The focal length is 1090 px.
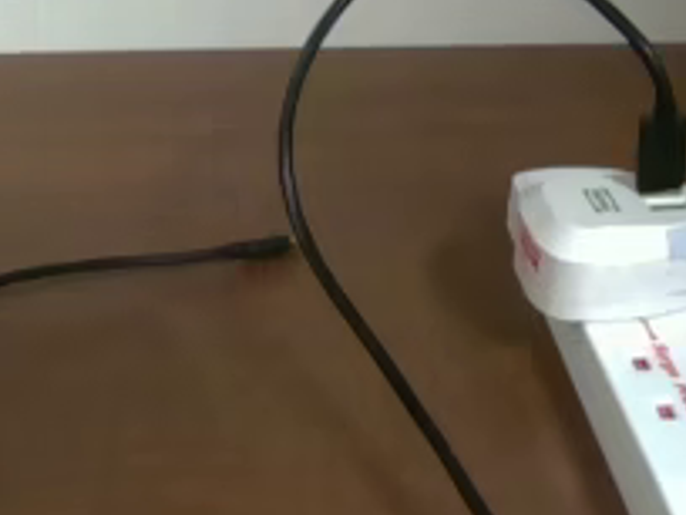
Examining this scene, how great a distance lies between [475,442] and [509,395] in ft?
0.09

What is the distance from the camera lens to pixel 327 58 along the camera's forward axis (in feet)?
2.01

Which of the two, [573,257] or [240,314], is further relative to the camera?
[240,314]

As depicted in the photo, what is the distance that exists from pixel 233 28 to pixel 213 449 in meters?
0.32

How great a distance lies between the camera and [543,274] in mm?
379

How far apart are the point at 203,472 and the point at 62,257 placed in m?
0.13

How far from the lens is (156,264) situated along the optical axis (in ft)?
1.43

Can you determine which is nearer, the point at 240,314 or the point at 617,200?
the point at 617,200

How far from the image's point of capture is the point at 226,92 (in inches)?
22.47

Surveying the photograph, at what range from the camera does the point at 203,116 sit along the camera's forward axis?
547 millimetres

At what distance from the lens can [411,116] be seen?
560 millimetres

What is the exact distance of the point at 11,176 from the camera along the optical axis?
48.6 cm

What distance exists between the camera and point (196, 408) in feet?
1.21

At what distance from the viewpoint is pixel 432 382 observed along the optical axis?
388 millimetres

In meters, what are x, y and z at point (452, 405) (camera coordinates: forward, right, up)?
(0.378, 0.036, -0.049)

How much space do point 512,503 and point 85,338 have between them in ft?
0.52

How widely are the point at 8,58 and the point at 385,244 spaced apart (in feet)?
0.87

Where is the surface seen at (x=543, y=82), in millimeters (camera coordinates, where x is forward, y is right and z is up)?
(598, 106, 95)

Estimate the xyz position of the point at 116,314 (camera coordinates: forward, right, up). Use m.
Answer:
(0.407, -0.086, -0.021)

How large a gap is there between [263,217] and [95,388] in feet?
0.42
